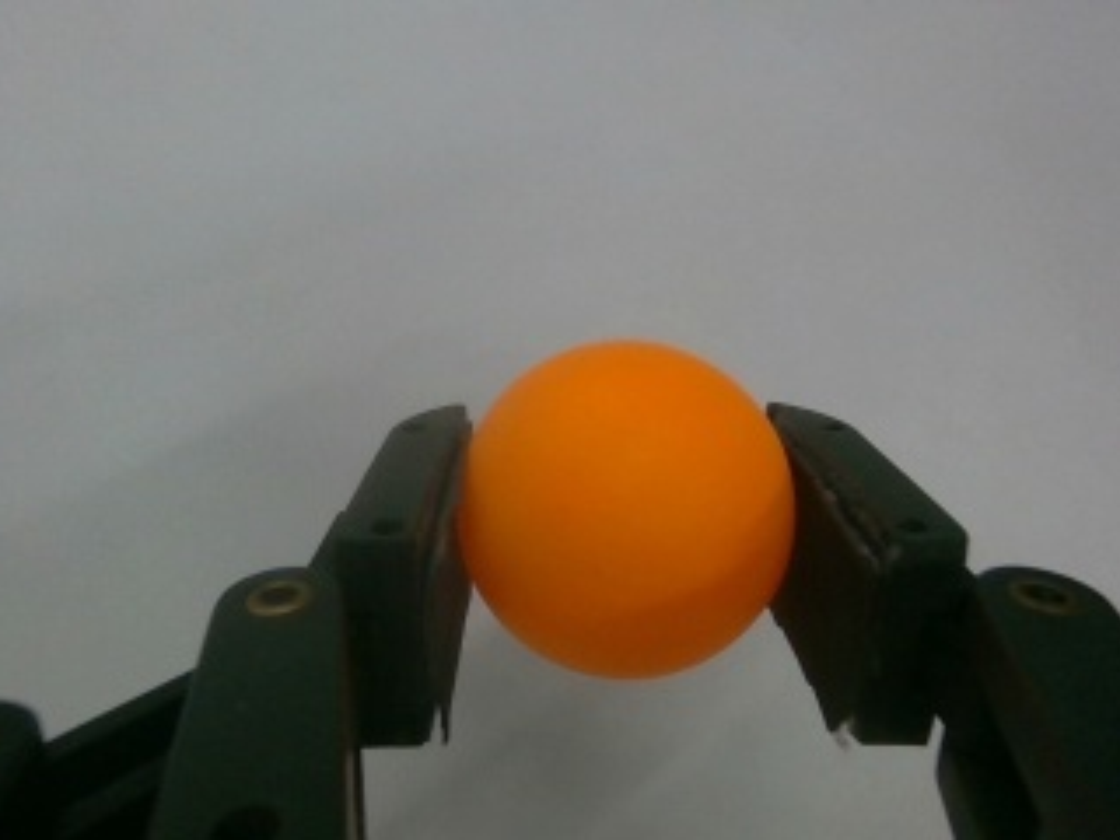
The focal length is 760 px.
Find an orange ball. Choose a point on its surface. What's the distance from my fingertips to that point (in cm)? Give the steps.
Where the fingertips would meet: at (607, 470), depth ≈ 11.4 cm
Orange ball: at (628, 498), depth ≈ 6.8 cm
Ahead = object depth - fingertip depth = 6.8 - 11.4 = -4.6 cm
Right of the fingertips ≈ -0.2 cm
Down from the fingertips ≈ 0.0 cm
Distance = sqrt(ahead^2 + right^2 + down^2) = sqrt((-4.6)^2 + (-0.2)^2 + 0.0^2) = 4.6 cm
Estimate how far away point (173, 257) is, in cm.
17.5
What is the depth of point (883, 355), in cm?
20.6
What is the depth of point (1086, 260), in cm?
24.4
